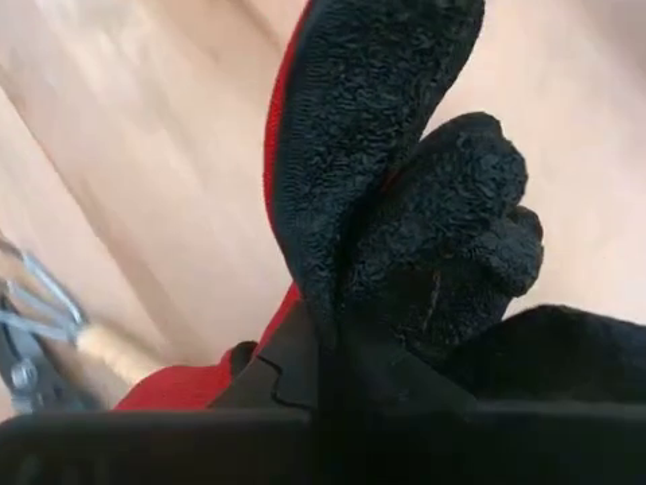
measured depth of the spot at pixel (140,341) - 21.6 cm
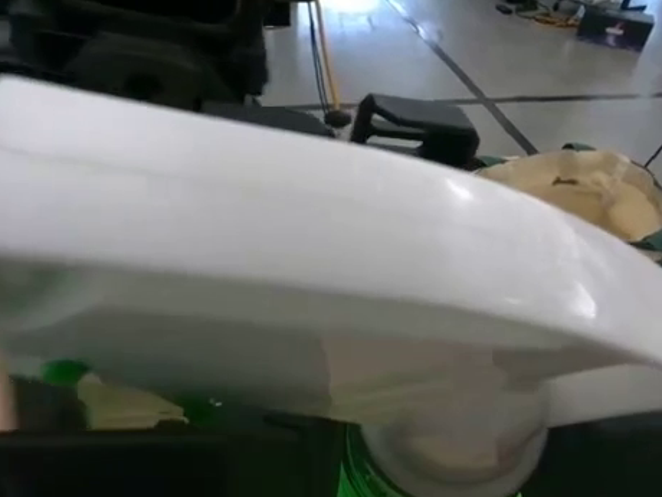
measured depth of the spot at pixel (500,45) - 349.6 cm
